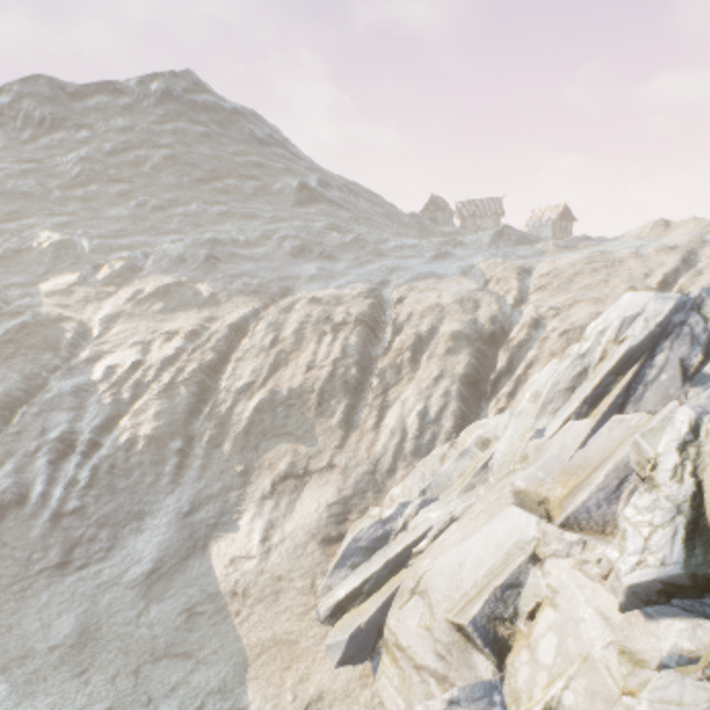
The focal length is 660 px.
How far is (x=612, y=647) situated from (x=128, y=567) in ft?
65.6

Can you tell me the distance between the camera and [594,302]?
39321mm

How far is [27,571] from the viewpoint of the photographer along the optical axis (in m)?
26.6

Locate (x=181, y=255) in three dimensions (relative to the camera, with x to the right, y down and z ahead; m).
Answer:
(-15.67, -8.50, 60.87)

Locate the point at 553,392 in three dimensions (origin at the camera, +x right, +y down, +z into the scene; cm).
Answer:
(727, 154, 2434)

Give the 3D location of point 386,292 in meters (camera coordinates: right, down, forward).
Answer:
(2.43, -4.49, 52.52)

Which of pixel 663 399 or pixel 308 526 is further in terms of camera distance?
pixel 308 526

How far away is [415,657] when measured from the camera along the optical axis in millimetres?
18820

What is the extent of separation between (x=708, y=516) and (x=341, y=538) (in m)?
15.4

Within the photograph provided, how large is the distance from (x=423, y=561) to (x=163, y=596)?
1079 centimetres

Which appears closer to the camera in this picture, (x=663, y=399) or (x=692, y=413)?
(x=692, y=413)

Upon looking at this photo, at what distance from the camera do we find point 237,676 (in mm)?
20646

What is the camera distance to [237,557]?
27.0m

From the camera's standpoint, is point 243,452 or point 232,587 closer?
point 232,587

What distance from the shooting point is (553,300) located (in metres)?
42.3

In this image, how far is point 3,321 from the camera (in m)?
47.6

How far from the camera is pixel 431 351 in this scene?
37593 mm

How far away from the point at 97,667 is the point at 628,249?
4507 centimetres

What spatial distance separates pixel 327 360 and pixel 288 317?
7.12 metres

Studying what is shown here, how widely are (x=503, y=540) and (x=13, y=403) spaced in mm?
30779

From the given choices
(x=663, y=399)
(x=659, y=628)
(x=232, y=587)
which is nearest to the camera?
(x=659, y=628)

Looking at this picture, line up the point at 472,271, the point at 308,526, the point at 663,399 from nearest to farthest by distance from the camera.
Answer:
the point at 663,399 → the point at 308,526 → the point at 472,271

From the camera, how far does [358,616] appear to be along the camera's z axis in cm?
2191
